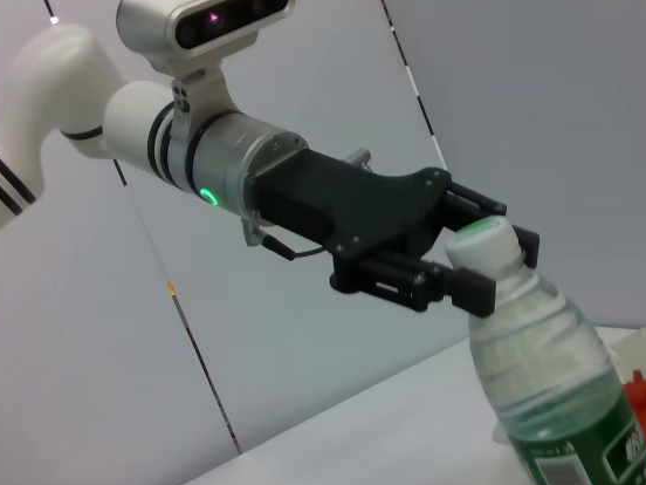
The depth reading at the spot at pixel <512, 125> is 33.0 inches.
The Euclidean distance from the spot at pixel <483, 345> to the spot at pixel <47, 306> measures 26.0 inches.
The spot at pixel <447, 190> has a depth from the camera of 15.1 inches.
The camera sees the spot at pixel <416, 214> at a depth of 14.3 inches.
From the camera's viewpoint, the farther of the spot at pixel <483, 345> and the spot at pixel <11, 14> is the spot at pixel <11, 14>.
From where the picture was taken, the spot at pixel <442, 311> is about 39.4 inches away.
